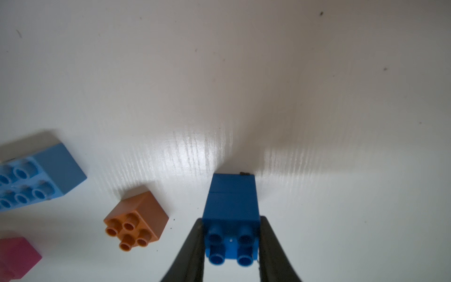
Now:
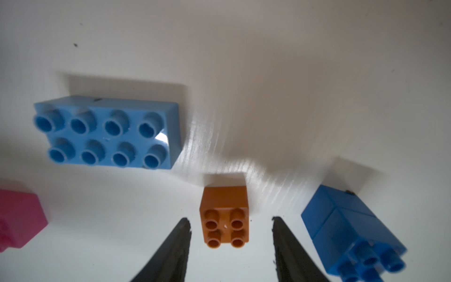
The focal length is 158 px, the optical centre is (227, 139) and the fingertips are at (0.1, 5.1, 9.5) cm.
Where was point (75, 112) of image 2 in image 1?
out of view
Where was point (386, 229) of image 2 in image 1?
[249, 204]
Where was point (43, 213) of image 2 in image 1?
[35, 250]
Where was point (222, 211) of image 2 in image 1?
[120, 218]
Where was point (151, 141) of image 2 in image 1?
[36, 179]
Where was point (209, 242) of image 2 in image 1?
[121, 246]
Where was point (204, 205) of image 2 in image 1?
[109, 216]
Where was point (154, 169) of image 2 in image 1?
[48, 199]
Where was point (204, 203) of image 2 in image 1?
[110, 214]
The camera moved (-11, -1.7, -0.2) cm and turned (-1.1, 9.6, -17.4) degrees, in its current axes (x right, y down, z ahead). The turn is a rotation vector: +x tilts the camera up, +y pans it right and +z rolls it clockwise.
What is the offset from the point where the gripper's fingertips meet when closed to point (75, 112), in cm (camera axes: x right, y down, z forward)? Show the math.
In image 1: out of view, so can't triangulate
Estimated depth ~ 8.0 cm
Right of the camera ~ -7.6 cm
Down from the camera ~ -1.2 cm
From the fingertips = (right, down, depth) - fingertips = (-7.6, -1.2, 8.0) - (0.1, 5.1, 9.5) = (-7.7, -6.3, -1.5) cm
Between the fingers? no
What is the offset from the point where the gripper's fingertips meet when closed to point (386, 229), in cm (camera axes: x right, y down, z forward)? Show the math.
In image 1: (249, 204)
Lens distortion: small
Corrected for the turn = (249, 204) rotated by (1.1, -9.6, 17.4) degrees = (203, 200)
Parallax in x = 203 - 386 = -183 px
Pixels from centre = 203 - 227 = -24 px
Depth = (focal length * move right - pixels from centre * move ahead) / parallax = (158 * (-11) - (-24) * (-0.2)) / (-183) = (-1738 - 4.8) / (-183) = -1742.8 / (-183) = 9.5 cm
Right of the camera ~ 9.6 cm
Down from the camera ~ 5.1 cm
From the fingertips = (right, down, depth) - fingertips = (9.6, 5.1, 9.5) - (0.1, 5.1, 9.5) = (9.5, 0.0, 0.0) cm
Between the fingers? no
